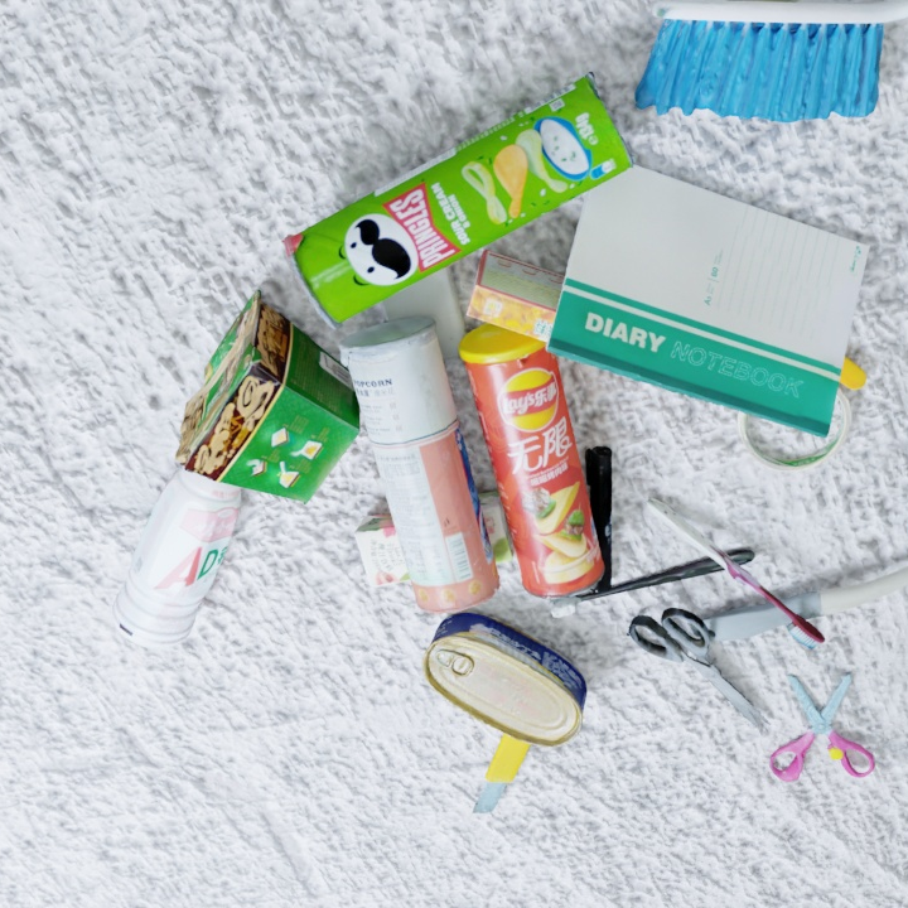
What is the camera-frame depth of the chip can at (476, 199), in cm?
78.4
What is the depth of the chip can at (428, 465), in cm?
86.2
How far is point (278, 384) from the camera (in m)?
0.816
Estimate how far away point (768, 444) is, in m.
0.897
